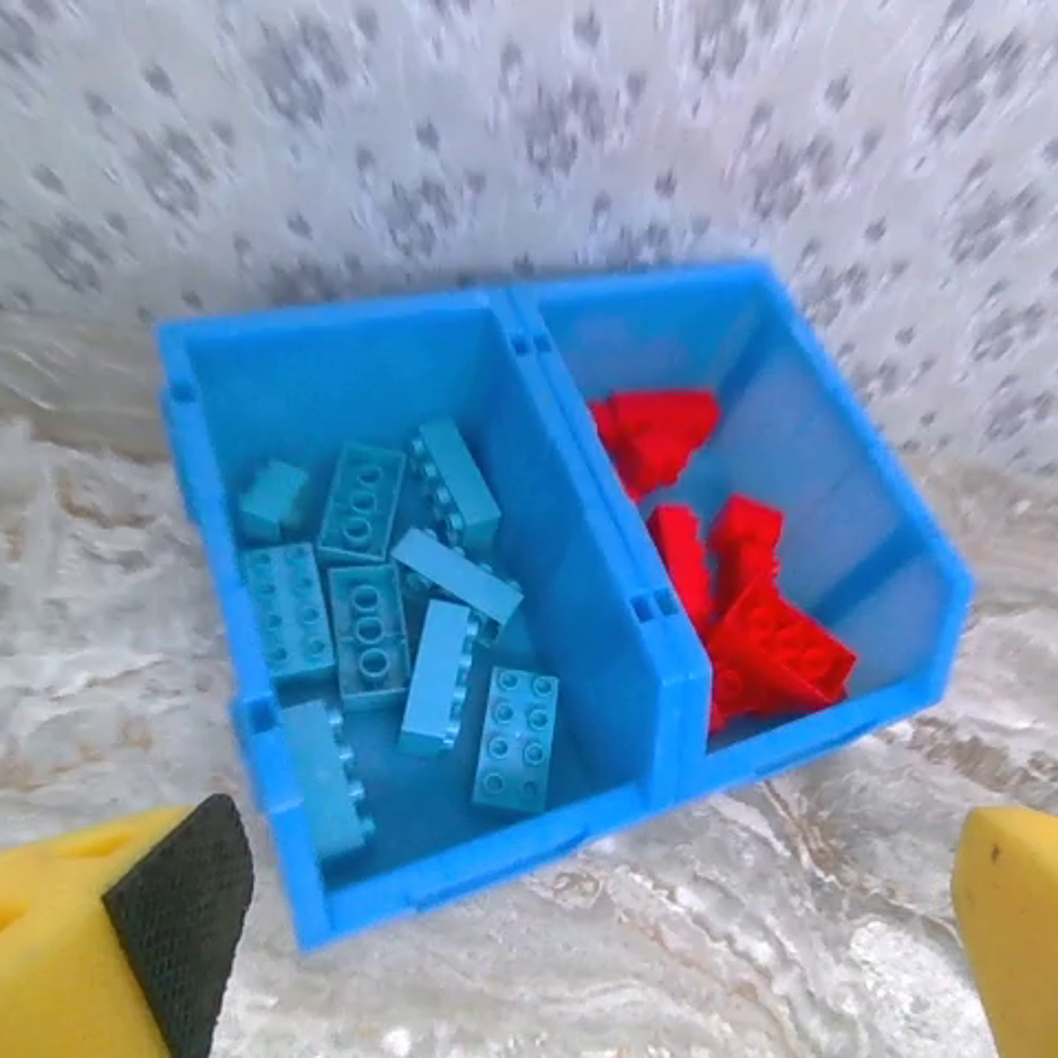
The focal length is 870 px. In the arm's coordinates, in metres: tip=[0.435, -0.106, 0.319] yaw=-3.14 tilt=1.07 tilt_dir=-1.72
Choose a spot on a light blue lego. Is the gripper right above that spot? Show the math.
Light blue lego: pixel (521, 706)
Spot straight below the gripper: (388, 1042)
Offset right in the image ~ 0.040 m
Offset up in the image ~ 0.132 m
Image right, in the arm's axes = (cos(yaw), sin(yaw)) = (cos(-3.14), sin(-3.14)) = (-1.000, -0.002)
Image up, in the arm's axes = (-sin(yaw), cos(yaw)) = (0.002, -1.000)
Move = offset right * image right + offset up * image up = 0.040 * (-1.000, -0.002) + 0.132 * (0.002, -1.000) = (-0.040, -0.132) m
Target = tip + move = (0.435, -0.106) + (-0.040, -0.132) = (0.395, -0.238) m
Length of the move = sqrt((-0.040)**2 + (-0.132)**2) = 0.138 m
Lined up (within 0.02 m)? 0.138 >= 0.02, so no
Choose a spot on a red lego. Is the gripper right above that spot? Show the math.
Red lego: pixel (673, 527)
Spot straight below the gripper: (388, 1042)
Offset right in the image ~ 0.113 m
Offset up in the image ~ 0.234 m
Image right, in the arm's axes = (cos(yaw), sin(yaw)) = (cos(-3.14), sin(-3.14)) = (-1.000, -0.002)
Image up, in the arm's axes = (-sin(yaw), cos(yaw)) = (0.002, -1.000)
Move = offset right * image right + offset up * image up = 0.113 * (-1.000, -0.002) + 0.234 * (0.002, -1.000) = (-0.113, -0.234) m
Target = tip + move = (0.435, -0.106) + (-0.113, -0.234) = (0.322, -0.340) m
Length of the move = sqrt((-0.113)**2 + (-0.234)**2) = 0.260 m
Lined up (within 0.02 m)? 0.260 >= 0.02, so no
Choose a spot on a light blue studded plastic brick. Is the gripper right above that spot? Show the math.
Light blue studded plastic brick: pixel (283, 574)
Spot straight below the gripper: (388, 1042)
Offset right in the image ~ -0.074 m
Offset up in the image ~ 0.183 m
Image right, in the arm's axes = (cos(yaw), sin(yaw)) = (cos(-3.14), sin(-3.14)) = (-1.000, -0.002)
Image up, in the arm's axes = (-sin(yaw), cos(yaw)) = (0.002, -1.000)
Move = offset right * image right + offset up * image up = -0.074 * (-1.000, -0.002) + 0.183 * (0.002, -1.000) = (0.074, -0.183) m
Target = tip + move = (0.435, -0.106) + (0.074, -0.183) = (0.509, -0.289) m
Length of the move = sqrt(0.074**2 + (-0.183)**2) = 0.197 m
Lined up (within 0.02 m)? 0.197 >= 0.02, so no
